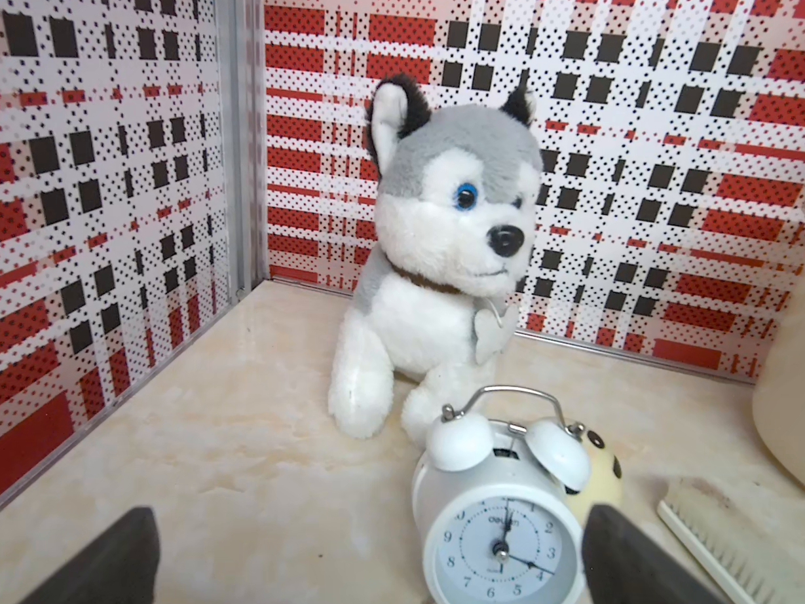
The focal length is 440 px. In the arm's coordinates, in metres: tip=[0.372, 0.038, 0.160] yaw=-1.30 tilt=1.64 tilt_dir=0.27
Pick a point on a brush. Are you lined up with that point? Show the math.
Brush: at (756, 574)
Where the gripper would land if lowered straight down: below the picture
Error right in the picture ≈ 0.241 m
Error up in the picture ≈ 0.105 m
Picture right, in the arm's axes = (cos(yaw), sin(yaw)) = (cos(-1.30), sin(-1.30)) = (0.267, -0.964)
Picture up, in the arm's axes = (-sin(yaw), cos(yaw)) = (0.964, 0.267)
Move = error right × picture right + error up × picture up = 0.241 × (0.267, -0.964) + 0.105 × (0.964, 0.267) = (0.166, -0.204) m
Goal = tip + move = (0.372, 0.038) + (0.166, -0.204) = (0.538, -0.166) m
Distance to move = √(0.166² + (-0.204)²) = 0.263 m
Lined up (within 0.02 m)? 0.263 ≥ 0.02, so no
